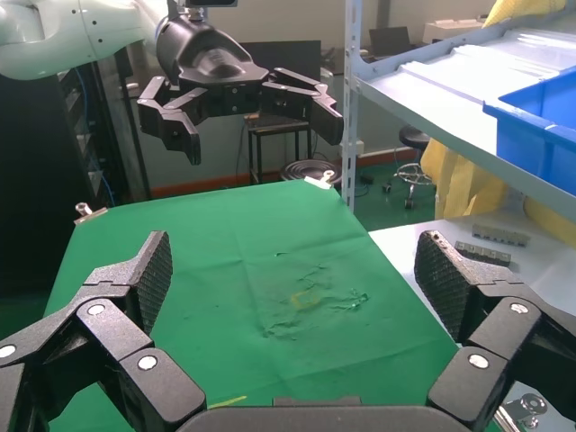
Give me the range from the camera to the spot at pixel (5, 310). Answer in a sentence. The camera is 190.5 cm from the spot at pixel (5, 310).
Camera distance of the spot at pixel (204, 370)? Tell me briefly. Close to 52.7 cm.
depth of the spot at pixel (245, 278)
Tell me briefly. Roughly 68.5 cm from the viewpoint.
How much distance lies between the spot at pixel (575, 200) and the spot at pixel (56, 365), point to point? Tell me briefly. Somewhere around 41.0 cm.
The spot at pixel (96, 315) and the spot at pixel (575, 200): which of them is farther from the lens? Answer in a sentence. The farther one is the spot at pixel (575, 200).
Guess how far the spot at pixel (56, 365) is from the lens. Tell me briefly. Roughly 8.9 cm from the viewpoint.
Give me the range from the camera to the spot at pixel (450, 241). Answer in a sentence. I'd estimate 90.9 cm.
